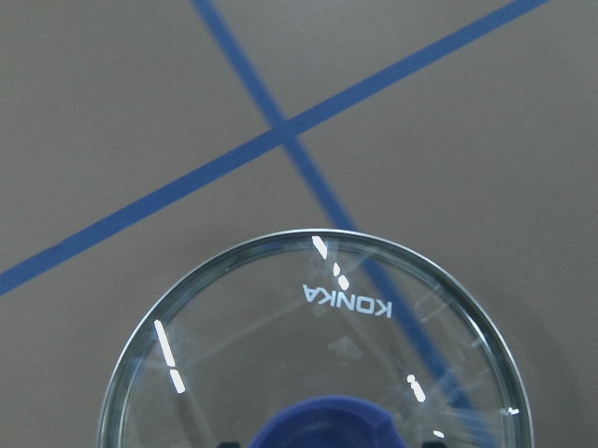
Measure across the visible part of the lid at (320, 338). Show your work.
Real size ≈ 16.9 cm
Opposite edges: (131, 338), (501, 338)
Apparent size = 501 - 131 = 370 px
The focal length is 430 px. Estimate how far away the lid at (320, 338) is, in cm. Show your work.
Distance = focal length · real size / apparent size = 430 · 16.9 / 370 = 19.6 cm
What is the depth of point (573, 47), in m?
0.263
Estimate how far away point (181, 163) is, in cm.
23.4
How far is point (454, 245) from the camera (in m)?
0.239
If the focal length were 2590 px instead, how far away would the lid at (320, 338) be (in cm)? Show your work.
Distance = focal length · real size / apparent size = 2590 · 16.9 / 370 = 118.3 cm
